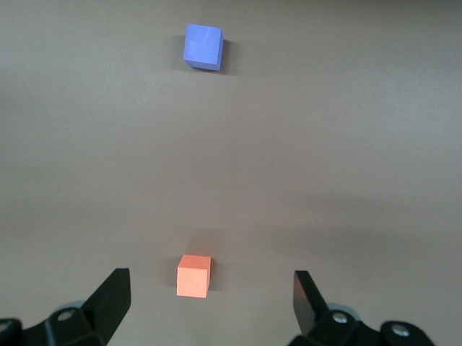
The forward offset of the purple block at (203, 47) from the gripper's fingertips along the approach axis is 35 cm.
To be level with the orange block at (193, 275), the gripper must still advance 37 cm.
Relative to the gripper, the orange block at (193, 275) is on the left.
The side of the gripper that the purple block at (203, 47) is on is the left.
In the wrist camera image, the vertical offset of the purple block at (203, 47) from the gripper's pointing line is 24 cm up.
